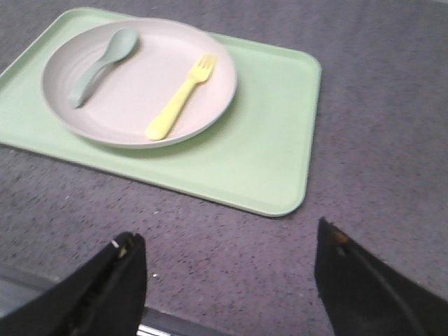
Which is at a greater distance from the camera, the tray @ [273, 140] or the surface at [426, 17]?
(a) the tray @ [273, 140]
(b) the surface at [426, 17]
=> b
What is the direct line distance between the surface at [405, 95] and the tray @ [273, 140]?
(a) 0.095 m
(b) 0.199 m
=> b
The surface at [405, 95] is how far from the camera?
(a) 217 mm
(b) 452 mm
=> b
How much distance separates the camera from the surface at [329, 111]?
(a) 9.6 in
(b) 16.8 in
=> b
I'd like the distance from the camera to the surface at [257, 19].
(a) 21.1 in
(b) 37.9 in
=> a
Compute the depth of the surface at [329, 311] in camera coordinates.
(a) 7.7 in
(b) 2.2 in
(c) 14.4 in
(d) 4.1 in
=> d
